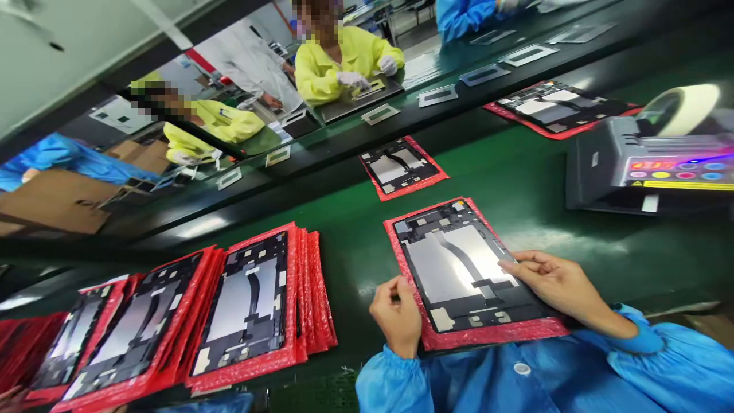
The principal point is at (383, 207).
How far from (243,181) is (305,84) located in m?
0.687

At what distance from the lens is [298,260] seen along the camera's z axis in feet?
1.153

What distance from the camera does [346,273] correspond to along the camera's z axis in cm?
39.7

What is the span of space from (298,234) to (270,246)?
0.063m

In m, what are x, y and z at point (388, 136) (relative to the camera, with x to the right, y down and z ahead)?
(0.017, -0.333, 0.631)

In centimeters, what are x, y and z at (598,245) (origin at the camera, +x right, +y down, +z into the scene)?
(34.5, 8.0, 28.7)

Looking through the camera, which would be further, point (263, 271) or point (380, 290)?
point (263, 271)

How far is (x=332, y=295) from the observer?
384 mm

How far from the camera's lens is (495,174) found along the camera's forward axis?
1.334 feet

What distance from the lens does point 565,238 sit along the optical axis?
1.005 ft

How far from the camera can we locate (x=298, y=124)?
79.6cm

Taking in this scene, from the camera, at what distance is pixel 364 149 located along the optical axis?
63.5 centimetres

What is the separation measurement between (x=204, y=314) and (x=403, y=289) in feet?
1.258

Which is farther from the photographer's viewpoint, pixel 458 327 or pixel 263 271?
pixel 263 271

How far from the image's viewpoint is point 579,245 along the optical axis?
0.968 ft

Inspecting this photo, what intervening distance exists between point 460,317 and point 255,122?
1.359 metres

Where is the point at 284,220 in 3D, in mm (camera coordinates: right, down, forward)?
(-296, 51, 538)

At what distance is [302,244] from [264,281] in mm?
104

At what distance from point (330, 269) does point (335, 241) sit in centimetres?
8.2

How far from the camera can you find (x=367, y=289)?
0.375 metres
